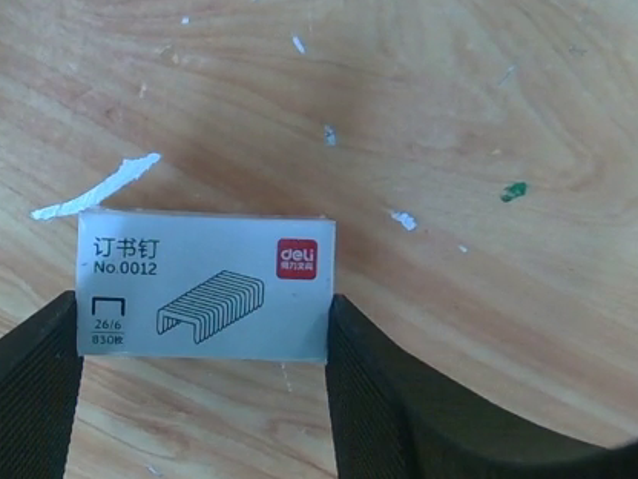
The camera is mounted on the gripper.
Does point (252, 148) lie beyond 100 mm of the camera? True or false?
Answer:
true
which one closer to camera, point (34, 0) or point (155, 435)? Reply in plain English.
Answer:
From the camera's viewpoint, the closer of point (34, 0) and point (155, 435) is point (34, 0).
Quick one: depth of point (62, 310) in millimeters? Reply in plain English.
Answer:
From the lens, point (62, 310) is about 123 mm away.
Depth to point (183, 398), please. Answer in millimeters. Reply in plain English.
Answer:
The picture puts point (183, 398) at a depth of 167 mm.
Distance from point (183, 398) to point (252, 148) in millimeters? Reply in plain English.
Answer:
Measured point to point, point (252, 148) and point (183, 398) are 67 mm apart.
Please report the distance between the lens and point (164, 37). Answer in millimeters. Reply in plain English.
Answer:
The camera is separated from point (164, 37) by 139 mm.
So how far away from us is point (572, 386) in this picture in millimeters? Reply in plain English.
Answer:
The depth of point (572, 386) is 174 mm.
